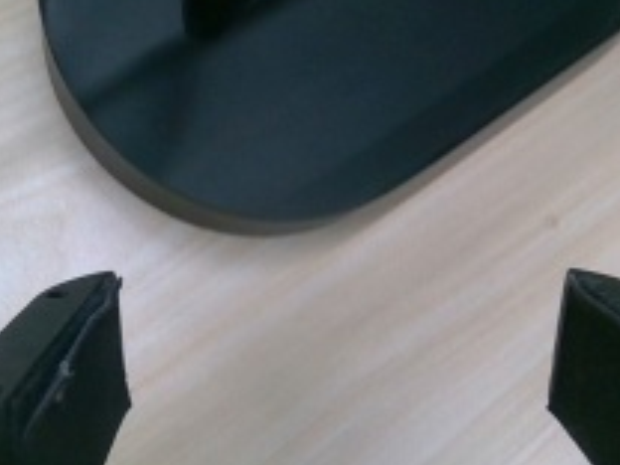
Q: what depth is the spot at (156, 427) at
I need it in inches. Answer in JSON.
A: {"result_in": 8.3}
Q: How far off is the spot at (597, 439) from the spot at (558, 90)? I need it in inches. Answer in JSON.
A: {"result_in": 9.1}
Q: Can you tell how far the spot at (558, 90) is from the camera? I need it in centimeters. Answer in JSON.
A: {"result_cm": 29.3}
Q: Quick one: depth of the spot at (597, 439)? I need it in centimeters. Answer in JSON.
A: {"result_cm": 9.2}
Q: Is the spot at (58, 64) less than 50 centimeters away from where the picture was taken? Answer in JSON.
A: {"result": true}
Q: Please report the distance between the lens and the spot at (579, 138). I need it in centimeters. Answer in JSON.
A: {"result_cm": 29.2}
